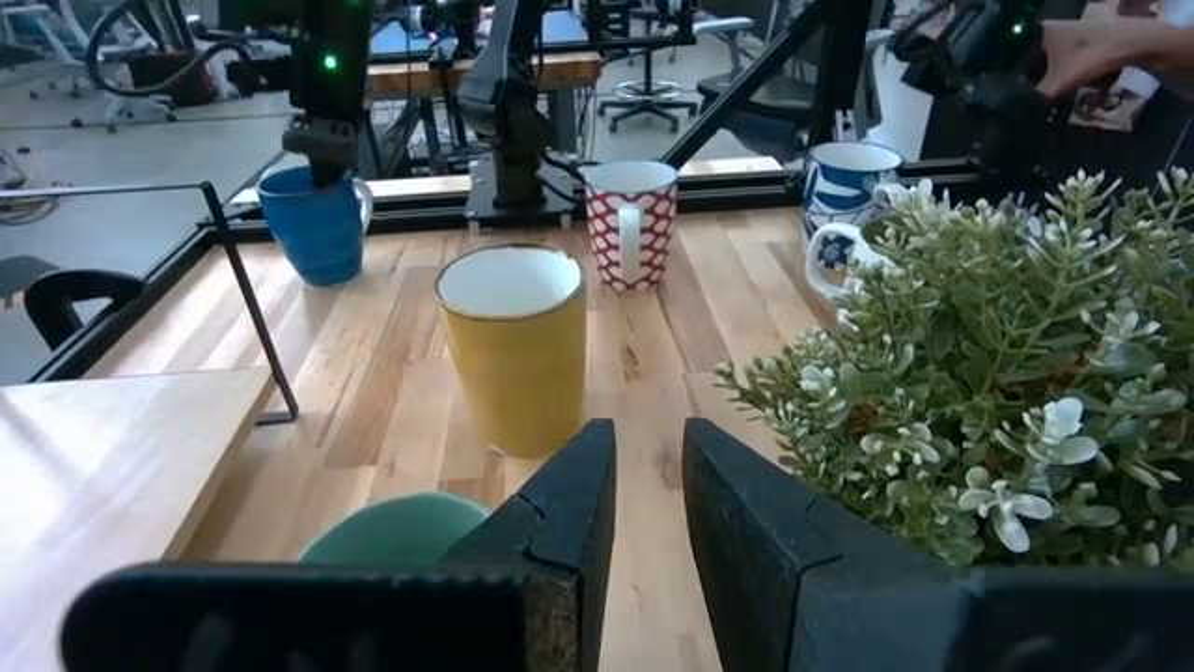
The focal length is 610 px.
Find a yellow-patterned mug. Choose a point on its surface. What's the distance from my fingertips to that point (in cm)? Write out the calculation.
Where the fingertips would meet: pixel (657, 447), depth ≈ 11.0 cm
Yellow-patterned mug: pixel (508, 286), depth ≈ 38.4 cm
Forward = object depth - fingertip depth = 38.4 - 11.0 = 27.4 cm
Right of the fingertips ≈ -6.9 cm
Down from the fingertips ≈ -5.4 cm
Straight-line distance = √(forward² + right² + down²) = √(27.4² + (-6.9)² + (-5.4)²) = 28.8 cm
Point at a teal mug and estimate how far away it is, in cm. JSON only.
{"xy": [396, 538], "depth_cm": 25.8}
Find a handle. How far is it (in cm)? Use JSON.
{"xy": [627, 213], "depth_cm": 50.8}
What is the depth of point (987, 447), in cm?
15.4
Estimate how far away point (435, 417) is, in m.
0.446
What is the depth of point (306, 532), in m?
0.363
